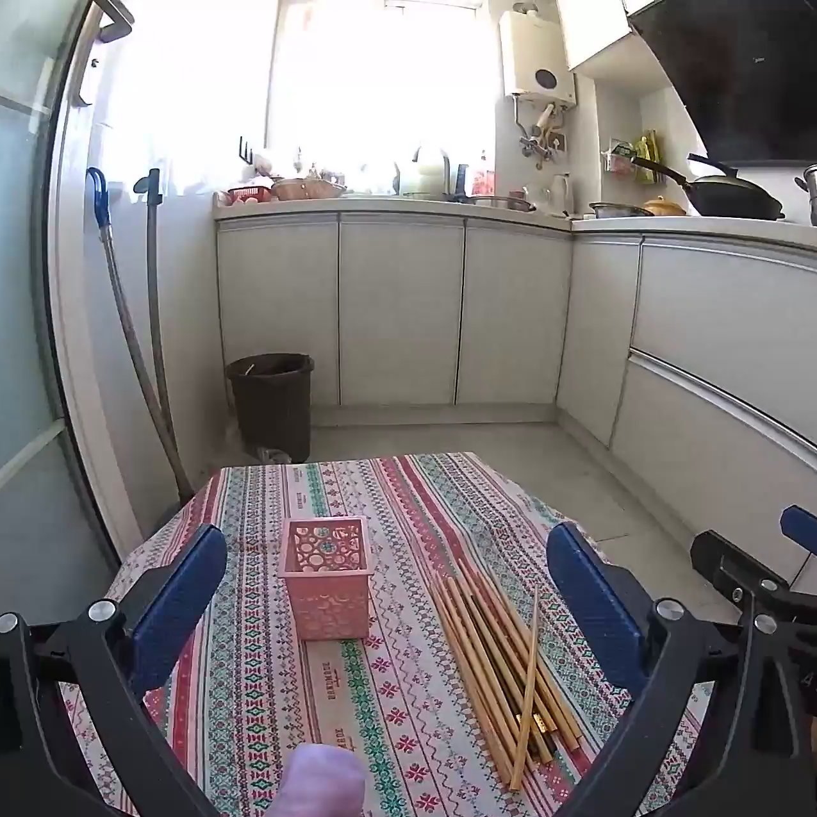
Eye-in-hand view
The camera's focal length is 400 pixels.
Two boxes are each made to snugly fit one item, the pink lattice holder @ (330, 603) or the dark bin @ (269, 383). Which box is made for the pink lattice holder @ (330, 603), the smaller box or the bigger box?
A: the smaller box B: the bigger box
A
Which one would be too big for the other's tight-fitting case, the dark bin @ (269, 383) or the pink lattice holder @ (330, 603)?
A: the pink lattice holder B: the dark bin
B
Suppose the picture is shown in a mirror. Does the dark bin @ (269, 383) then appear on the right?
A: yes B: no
A
